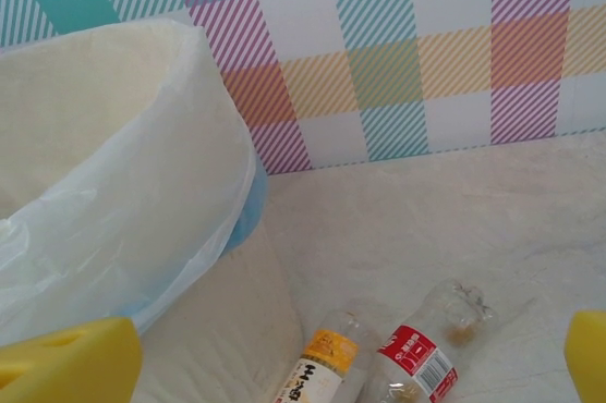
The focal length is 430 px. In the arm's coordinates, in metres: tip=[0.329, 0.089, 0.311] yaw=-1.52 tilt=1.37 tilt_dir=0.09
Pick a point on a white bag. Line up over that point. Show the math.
White bag: at (126, 151)
Going straight down, the gripper lands: below the image
Offset right in the image ≈ -0.096 m
Offset up in the image ≈ 0.096 m
Image right, in the arm's axes = (cos(yaw), sin(yaw)) = (cos(-1.52), sin(-1.52)) = (0.051, -0.999)
Image up, in the arm's axes = (-sin(yaw), cos(yaw)) = (0.999, 0.051)
Move = offset right × image right + offset up × image up = -0.096 × (0.051, -0.999) + 0.096 × (0.999, 0.051) = (0.091, 0.101) m
New position = tip + move = (0.329, 0.089) + (0.091, 0.101) = (0.420, 0.190) m
Distance to move = √(0.091² + 0.101²) = 0.136 m
Lined up to begin with (within 0.02 m)? 0.136 ≥ 0.02, so no
